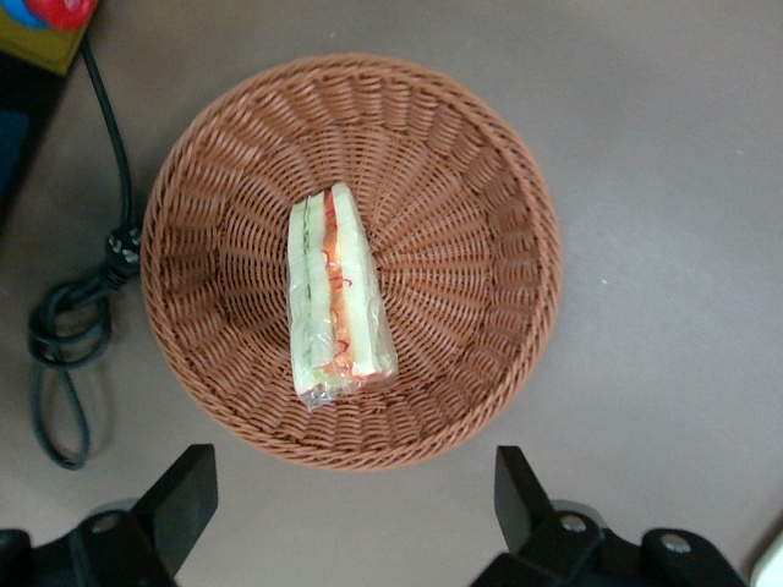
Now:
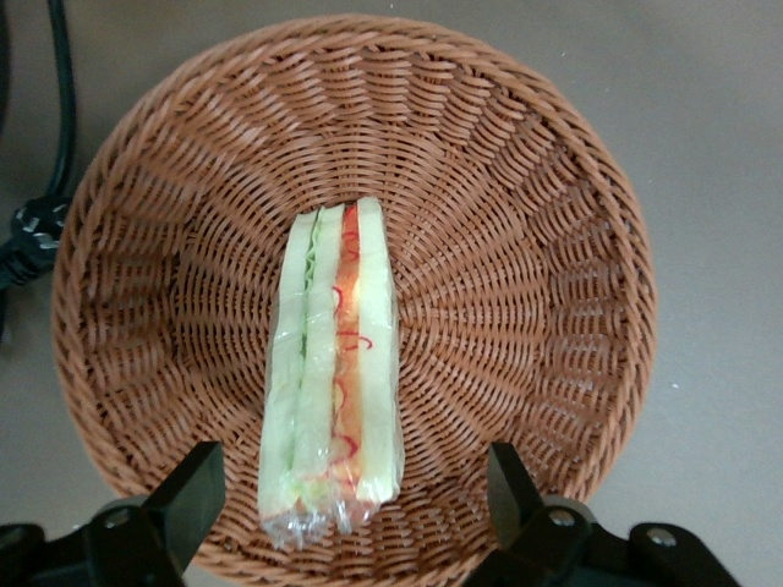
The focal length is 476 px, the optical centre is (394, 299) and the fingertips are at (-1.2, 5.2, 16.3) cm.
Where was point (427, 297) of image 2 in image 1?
[396, 247]
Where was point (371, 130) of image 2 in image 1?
[334, 132]
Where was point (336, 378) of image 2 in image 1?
[331, 308]
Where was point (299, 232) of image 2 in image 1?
[295, 217]
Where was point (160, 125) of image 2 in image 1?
[189, 162]
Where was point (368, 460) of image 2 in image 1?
[356, 351]
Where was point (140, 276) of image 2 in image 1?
[195, 268]
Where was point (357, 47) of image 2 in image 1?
[309, 80]
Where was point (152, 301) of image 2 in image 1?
[206, 284]
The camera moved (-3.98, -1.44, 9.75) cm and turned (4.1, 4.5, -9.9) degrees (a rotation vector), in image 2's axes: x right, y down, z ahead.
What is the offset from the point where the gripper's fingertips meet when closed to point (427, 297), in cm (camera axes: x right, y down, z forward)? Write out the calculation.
Same point in image 1: (396, 247)
Lens distortion: small
Corrected for the turn = (396, 247) rotated by (-4.1, -4.5, 9.9) degrees = (365, 279)
Parallax in x = 365 - 427 = -62 px
Pixels from centre = 365 - 394 = -29 px
Depth = (focal length * move right - pixels from centre * move ahead) / parallax = (476 * (-3.98) - (-29) * 9.75) / (-62) = (-1894.48 - (-282.75)) / (-62) = -1611.73 / (-62) = 26.0 cm
Right of the camera = (x - centre x) * depth / focal length = (427 - 394) * 26.0 / 476 = 1.8 cm
Down from the camera = (y - centre y) * depth / focal length = (297 - 299) * 26.0 / 476 = -0.1 cm
Offset = (right, down, depth) - fingertips = (1.8, -0.1, 26.0) - (-1.2, 5.2, 16.3) = (3.0, -5.3, 9.7) cm
Between the fingers? no
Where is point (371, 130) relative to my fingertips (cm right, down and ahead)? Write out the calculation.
Same point in image 1: (334, 132)
Lens distortion: small
Corrected for the turn = (334, 132) rotated by (-4.1, -4.5, 9.9) degrees = (324, 157)
Parallax in x = 324 - 371 = -47 px
Pixels from centre = 324 - 394 = -70 px
Depth = (focal length * move right - pixels from centre * move ahead) / parallax = (476 * (-3.98) - (-70) * 9.75) / (-47) = (-1894.48 - (-682.5)) / (-47) = -1211.98 / (-47) = 25.8 cm
Right of the camera = (x - centre x) * depth / focal length = (371 - 394) * 25.8 / 476 = -1.2 cm
Down from the camera = (y - centre y) * depth / focal length = (130 - 299) * 25.8 / 476 = -9.2 cm
Offset = (right, down, depth) - fingertips = (-1.2, -9.2, 25.8) - (-1.2, 5.2, 16.3) = (0.0, -14.4, 9.5) cm
Between the fingers? no
